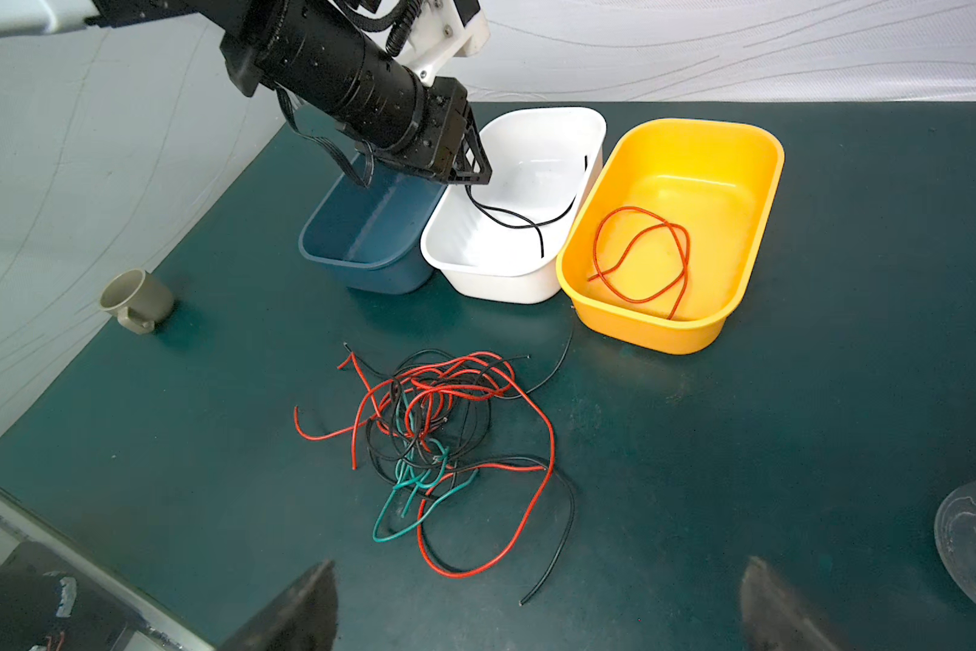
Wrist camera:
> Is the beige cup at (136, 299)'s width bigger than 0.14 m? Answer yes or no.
No.
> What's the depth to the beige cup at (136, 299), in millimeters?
530 mm.
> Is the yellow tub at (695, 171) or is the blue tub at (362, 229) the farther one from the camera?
The blue tub.
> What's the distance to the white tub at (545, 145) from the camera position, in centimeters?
53.6 cm.
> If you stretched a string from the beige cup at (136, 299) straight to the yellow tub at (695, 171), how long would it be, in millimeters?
713 mm.
